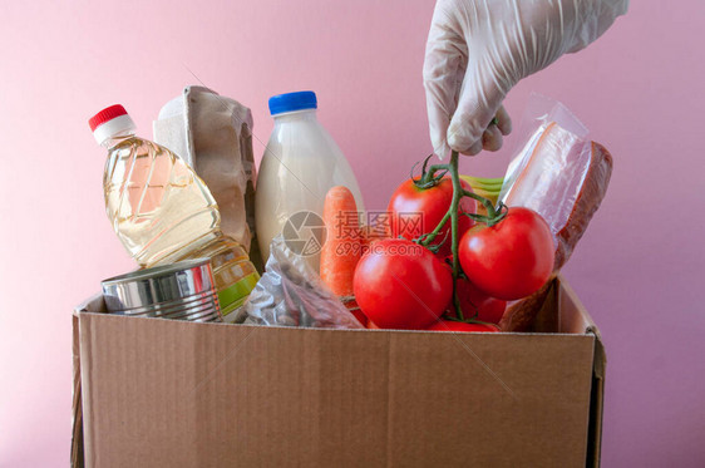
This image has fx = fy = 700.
**Question:** Depth comparison between the red tomato at pixel [402, 285] and the plastic bottle of oil: which is farther? Answer in a sentence.
**Answer:** The plastic bottle of oil is farther.

**Question:** Is the carrot at pixel [340, 241] nearer the camera than the cardboard box, or is it the reverse? Answer in a sentence.
**Answer:** The cardboard box is closest.

**Question:** I want to know how far the spot at pixel [54, 314] is from the camera. Answer in mm. Tell me briefly.
**Answer:** About 805 millimeters from the camera.

**Question:** From where this photo was taken, how far away is the plastic bag at pixel [555, 187], in mm? Answer in a sentence.
**Answer:** It's 565 millimeters away.

**Question:** The tomato on the vine at pixel [508, 255] further away than the spot at pixel [624, 314]? Reply YES or NO.
**Answer:** NO.

**Question:** is the spot at pixel [641, 211] closer than 400 millimeters to the camera
Reply YES or NO.
**Answer:** NO.

